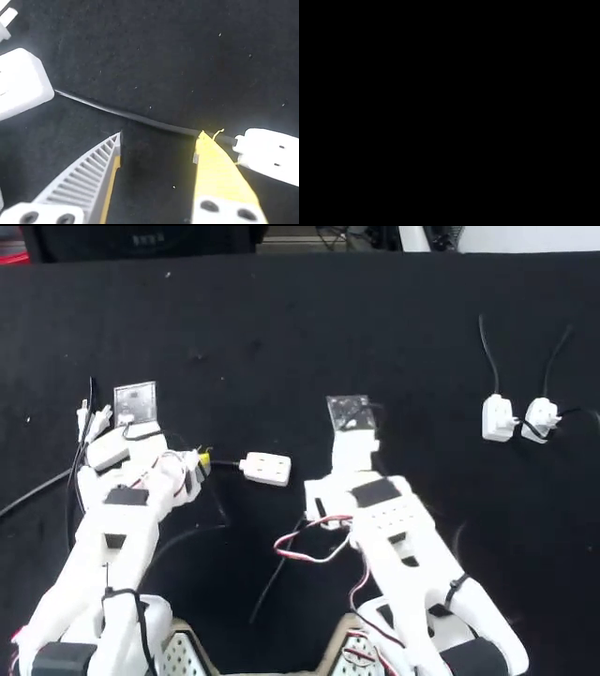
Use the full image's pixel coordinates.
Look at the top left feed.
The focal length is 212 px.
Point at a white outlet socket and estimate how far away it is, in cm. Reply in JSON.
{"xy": [271, 154], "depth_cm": 14.0}
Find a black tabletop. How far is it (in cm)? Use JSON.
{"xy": [154, 51], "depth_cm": 15.8}
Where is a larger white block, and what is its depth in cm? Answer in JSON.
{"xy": [21, 84], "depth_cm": 12.2}
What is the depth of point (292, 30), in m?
0.178
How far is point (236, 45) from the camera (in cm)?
16.9
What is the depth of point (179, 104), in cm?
15.6
